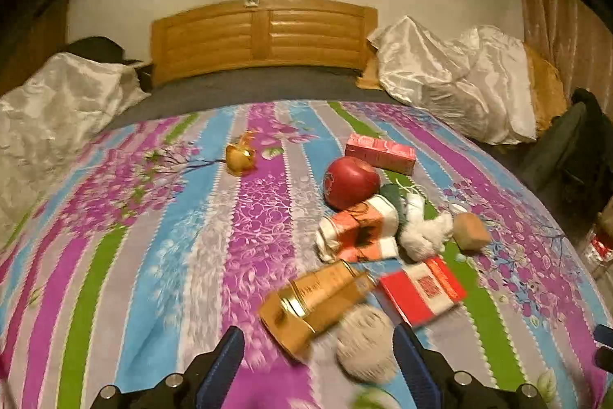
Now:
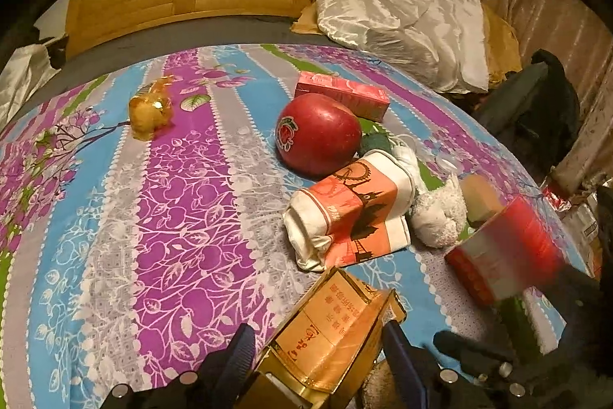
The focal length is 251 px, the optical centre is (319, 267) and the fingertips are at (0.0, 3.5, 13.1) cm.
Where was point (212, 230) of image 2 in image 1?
[276, 235]
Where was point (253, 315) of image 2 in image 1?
[289, 277]
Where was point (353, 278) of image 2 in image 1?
[348, 265]
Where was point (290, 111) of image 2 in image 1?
[332, 169]
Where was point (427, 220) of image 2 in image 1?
[408, 239]
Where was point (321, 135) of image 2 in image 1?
[348, 186]
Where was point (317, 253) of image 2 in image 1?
[332, 252]
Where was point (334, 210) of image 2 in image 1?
[341, 227]
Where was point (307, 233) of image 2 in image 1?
[325, 239]
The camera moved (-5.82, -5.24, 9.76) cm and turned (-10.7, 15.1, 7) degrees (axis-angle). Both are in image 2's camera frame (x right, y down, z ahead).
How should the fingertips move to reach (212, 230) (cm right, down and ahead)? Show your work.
Same point in image 1: (276, 235)
Lens distortion: small
With the camera's turn undone = (276, 235) rotated by (10.7, -15.1, -7) degrees = (192, 191)
Disparity in y = 191 − 230 = -39 px
Pixels from centre = 191 − 267 = -76 px
Depth = (focal length × move down − pixels from centre × move ahead) ÷ disparity = (251 × (-5.24) − (-76) × 9.76) ÷ (-39) = (-1315.24 − (-741.76)) ÷ (-39) = -573.48 ÷ (-39) = 14.7 cm
Right of the camera ≈ -6.7 cm
Down from the camera ≈ -2.4 cm
From the fingertips = (right, down, depth) − fingertips = (-6.7, -2.4, 14.7) − (0.0, 3.5, 13.1) = (-6.7, -5.9, 1.6) cm
Between the fingers? no
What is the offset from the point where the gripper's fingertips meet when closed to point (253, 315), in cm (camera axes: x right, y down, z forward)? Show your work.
Same point in image 1: (289, 277)
Lens distortion: small
With the camera's turn undone = (289, 277) rotated by (10.7, -15.1, -7) degrees = (216, 237)
Disparity in y = 237 − 315 = -78 px
Pixels from centre = 237 − 267 = -30 px
Depth = (focal length × move down − pixels from centre × move ahead) ÷ disparity = (251 × (-5.24) − (-30) × 9.76) ÷ (-78) = (-1315.24 − (-292.8)) ÷ (-78) = -1022.44 ÷ (-78) = 13.1 cm
Right of the camera = (x − centre x) × depth ÷ focal length = (253 − 319) × 13.1 ÷ 251 = -3.4 cm
Down from the camera = (y − centre y) × depth ÷ focal length = (315 − 267) × 13.1 ÷ 251 = 2.5 cm
From the fingertips = (right, down, depth) − fingertips = (-3.4, 2.5, 13.1) − (0.0, 3.5, 13.1) = (-3.4, -1.0, 0.0) cm
Between the fingers? maybe
